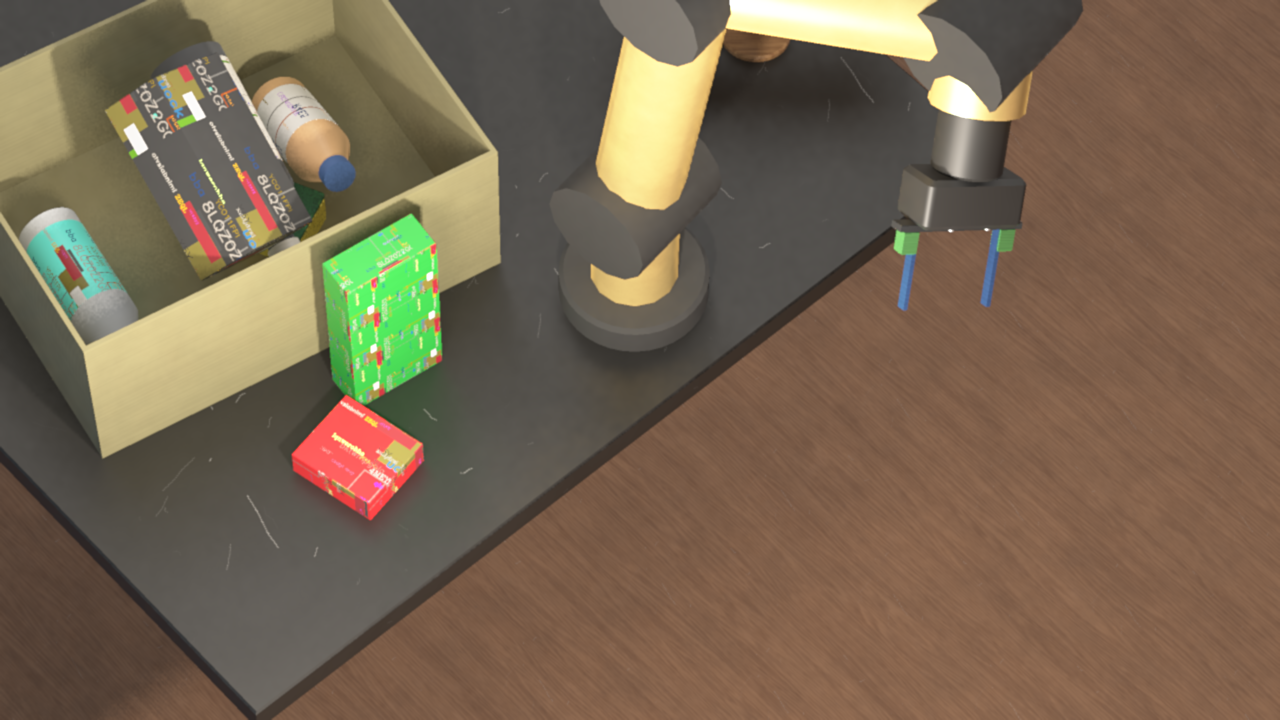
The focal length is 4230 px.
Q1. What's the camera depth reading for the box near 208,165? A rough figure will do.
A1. Around 3.6 meters

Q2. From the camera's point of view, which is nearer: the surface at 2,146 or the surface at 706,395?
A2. The surface at 2,146

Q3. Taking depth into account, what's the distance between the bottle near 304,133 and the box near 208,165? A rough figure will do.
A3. Around 0.2 meters

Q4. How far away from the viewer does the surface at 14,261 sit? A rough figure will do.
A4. Around 3.6 meters

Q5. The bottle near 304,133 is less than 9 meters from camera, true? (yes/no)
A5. Yes

